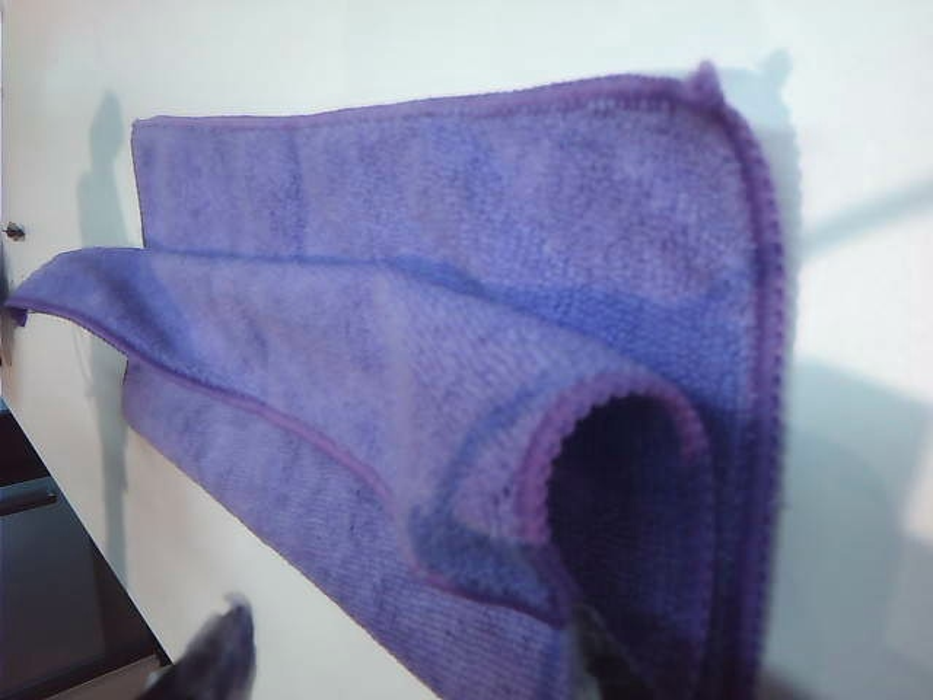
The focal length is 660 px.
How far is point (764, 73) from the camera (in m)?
0.099
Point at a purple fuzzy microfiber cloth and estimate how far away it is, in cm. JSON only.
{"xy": [455, 339], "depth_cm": 13.3}
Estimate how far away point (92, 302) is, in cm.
26.6
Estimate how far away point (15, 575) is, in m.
2.903
